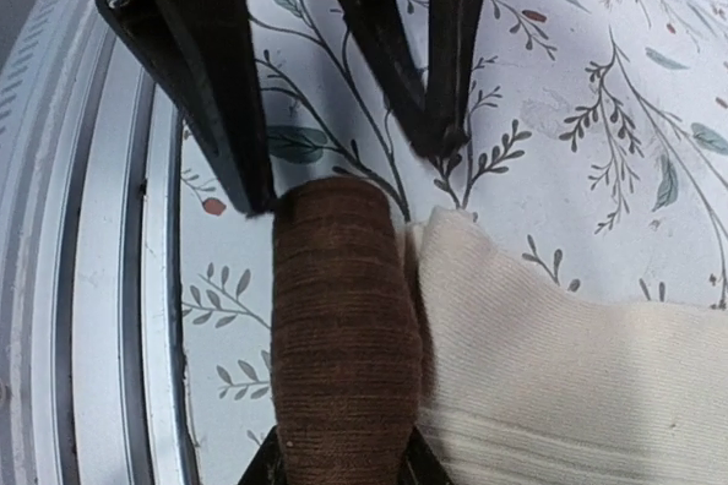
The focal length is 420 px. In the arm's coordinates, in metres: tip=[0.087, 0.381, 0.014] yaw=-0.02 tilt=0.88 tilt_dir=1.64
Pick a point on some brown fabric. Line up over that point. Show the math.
Brown fabric: pixel (345, 348)
Going straight down, the gripper lands at: (343, 439)
Offset right in the picture ≈ 0.004 m
Offset up in the picture ≈ 0.020 m
Picture right, in the arm's axes = (cos(yaw), sin(yaw)) = (cos(-0.02), sin(-0.02)) = (1.000, -0.020)
Picture up, in the arm's axes = (-sin(yaw), cos(yaw)) = (0.020, 1.000)
Move = offset right × picture right + offset up × picture up = 0.004 × (1.000, -0.020) + 0.020 × (0.020, 1.000) = (0.004, 0.020) m
New position = tip + move = (0.087, 0.381) + (0.004, 0.020) = (0.091, 0.401) m
Length of the move = √(0.004² + 0.020²) = 0.02040 m
Lined up before moving (within 0.02 m)? 0.02040 ≥ 0.02, so no
